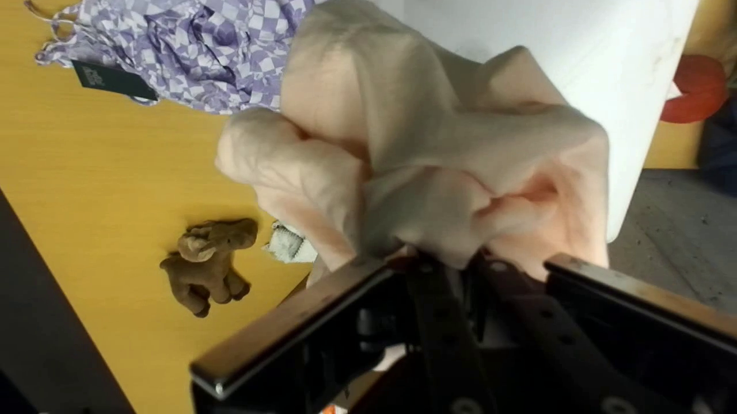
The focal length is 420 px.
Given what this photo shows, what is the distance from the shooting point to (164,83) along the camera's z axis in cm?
47.3

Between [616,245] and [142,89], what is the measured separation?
24.83 inches

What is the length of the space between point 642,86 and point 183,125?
1.724 ft

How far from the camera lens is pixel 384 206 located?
139mm

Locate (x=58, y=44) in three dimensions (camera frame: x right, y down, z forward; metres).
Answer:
(-0.360, -0.189, 0.492)

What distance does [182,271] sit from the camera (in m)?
0.67

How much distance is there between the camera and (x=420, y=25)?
0.34m

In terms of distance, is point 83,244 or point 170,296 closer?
point 83,244

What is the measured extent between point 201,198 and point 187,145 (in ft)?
0.30

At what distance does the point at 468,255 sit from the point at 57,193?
0.71 m

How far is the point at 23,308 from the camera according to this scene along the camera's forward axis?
6.293 ft

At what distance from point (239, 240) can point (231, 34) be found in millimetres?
302

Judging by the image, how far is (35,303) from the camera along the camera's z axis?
6.214ft

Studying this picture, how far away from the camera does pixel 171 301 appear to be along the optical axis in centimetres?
79.1

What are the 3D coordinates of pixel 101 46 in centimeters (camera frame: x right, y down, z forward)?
(-30.9, -18.7, 49.1)

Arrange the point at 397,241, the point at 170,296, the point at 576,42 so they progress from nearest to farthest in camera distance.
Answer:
the point at 397,241
the point at 576,42
the point at 170,296

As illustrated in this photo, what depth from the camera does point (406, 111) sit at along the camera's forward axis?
141 mm

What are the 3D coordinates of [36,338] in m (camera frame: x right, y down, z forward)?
(-1.610, 0.641, 2.056)

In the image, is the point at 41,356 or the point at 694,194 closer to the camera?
the point at 694,194

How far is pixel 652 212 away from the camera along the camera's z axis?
562mm

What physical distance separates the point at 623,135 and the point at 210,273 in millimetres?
587

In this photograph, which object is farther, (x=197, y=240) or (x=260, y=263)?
(x=260, y=263)

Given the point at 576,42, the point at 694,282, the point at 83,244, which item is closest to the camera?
the point at 576,42
